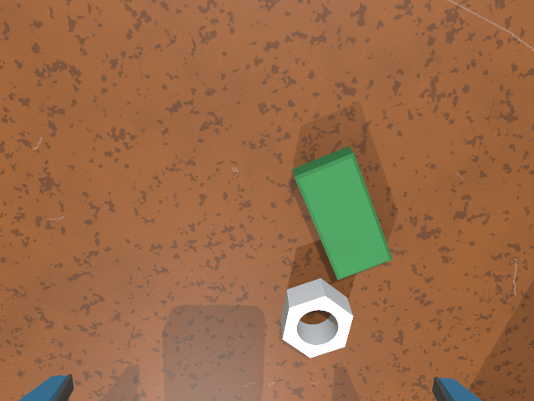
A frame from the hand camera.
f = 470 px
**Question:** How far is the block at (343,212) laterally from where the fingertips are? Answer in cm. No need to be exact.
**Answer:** 4cm to the right.

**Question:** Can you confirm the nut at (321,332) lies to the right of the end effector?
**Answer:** Yes.

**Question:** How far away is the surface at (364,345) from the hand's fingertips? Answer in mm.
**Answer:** 150mm.

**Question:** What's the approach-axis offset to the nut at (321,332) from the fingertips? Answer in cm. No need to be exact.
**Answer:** 11cm.

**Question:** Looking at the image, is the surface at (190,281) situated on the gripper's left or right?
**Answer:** Left.

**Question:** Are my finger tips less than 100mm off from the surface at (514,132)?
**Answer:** No.

